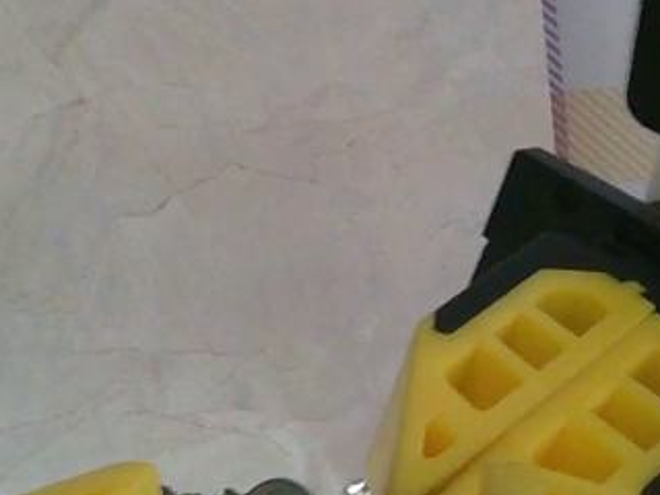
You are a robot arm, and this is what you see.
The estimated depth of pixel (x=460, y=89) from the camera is 53.9 cm.
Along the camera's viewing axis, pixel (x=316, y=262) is 40.7 cm out.
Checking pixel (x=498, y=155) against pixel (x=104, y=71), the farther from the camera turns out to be pixel (x=498, y=155).
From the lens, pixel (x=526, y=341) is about 14.3 cm away.
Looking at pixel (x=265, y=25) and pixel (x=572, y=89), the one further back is pixel (x=572, y=89).
